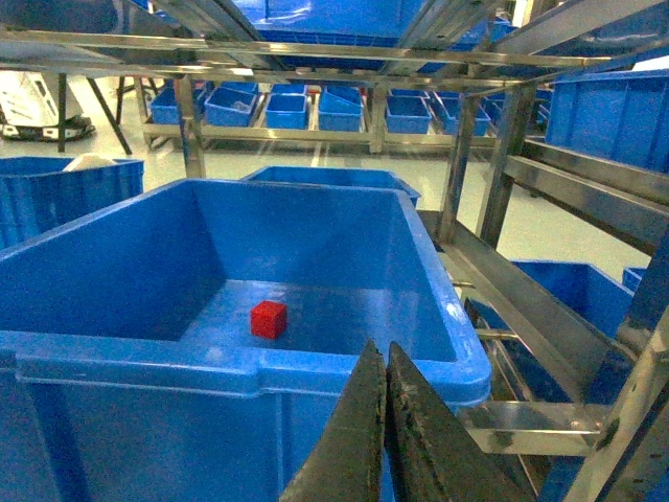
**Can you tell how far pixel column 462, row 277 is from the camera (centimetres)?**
94

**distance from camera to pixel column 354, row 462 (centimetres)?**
6

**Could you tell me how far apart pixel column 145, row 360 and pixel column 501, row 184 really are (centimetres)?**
96

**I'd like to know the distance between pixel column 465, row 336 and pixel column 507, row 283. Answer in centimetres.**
56

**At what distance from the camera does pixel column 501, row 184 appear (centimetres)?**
100

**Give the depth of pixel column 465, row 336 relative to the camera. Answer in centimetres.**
24

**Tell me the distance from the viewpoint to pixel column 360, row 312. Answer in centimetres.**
63

